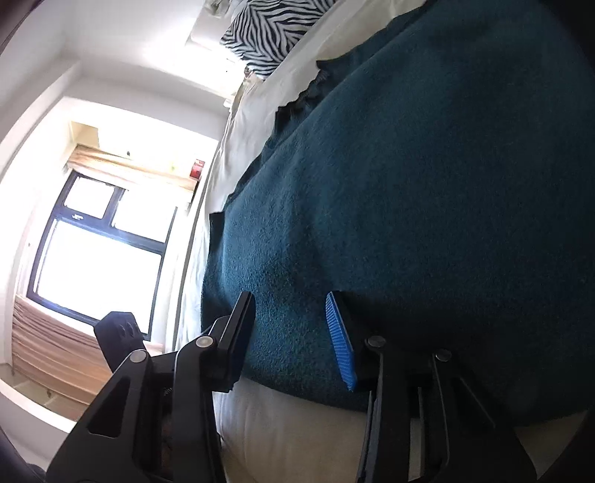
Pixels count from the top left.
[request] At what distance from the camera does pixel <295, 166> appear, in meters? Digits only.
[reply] 0.170
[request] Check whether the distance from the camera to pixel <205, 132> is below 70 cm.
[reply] No
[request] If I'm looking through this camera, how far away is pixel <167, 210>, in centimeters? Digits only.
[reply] 226.0
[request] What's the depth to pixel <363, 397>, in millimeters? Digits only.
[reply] 83
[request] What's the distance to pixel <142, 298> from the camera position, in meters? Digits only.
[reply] 1.901
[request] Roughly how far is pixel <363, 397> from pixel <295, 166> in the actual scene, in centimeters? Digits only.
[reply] 15.8
